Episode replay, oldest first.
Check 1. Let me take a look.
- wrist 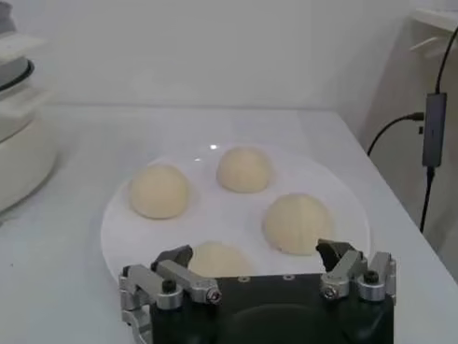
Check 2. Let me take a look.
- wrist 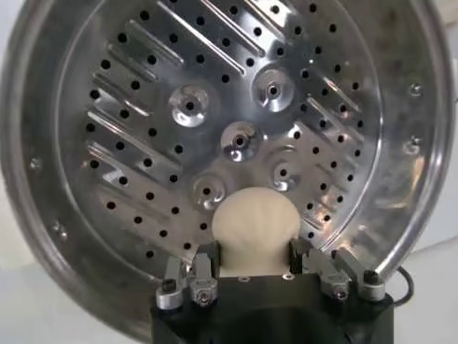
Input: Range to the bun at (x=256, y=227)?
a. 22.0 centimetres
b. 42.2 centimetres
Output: a.
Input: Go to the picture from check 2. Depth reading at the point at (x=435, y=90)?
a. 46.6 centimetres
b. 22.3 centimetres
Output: b.
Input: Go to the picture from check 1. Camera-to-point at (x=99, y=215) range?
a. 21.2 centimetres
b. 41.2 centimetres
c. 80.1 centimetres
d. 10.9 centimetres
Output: b.
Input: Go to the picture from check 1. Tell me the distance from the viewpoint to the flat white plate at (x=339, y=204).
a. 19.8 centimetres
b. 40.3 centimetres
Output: b.
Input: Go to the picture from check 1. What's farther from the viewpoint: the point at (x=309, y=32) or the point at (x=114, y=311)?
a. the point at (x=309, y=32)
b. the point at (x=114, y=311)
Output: a.
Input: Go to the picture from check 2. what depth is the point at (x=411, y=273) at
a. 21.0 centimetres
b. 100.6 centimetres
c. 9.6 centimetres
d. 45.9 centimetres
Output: d.
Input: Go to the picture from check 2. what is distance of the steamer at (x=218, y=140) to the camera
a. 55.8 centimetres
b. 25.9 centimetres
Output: b.
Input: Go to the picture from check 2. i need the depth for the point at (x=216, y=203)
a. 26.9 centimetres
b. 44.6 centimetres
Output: a.
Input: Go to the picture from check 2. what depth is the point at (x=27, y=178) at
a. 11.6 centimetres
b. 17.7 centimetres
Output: b.
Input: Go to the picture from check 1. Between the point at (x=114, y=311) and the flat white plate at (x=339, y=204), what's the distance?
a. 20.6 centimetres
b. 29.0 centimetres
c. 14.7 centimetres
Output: b.
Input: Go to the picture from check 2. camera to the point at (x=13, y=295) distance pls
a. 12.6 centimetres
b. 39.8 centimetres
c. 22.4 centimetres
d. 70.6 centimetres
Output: b.
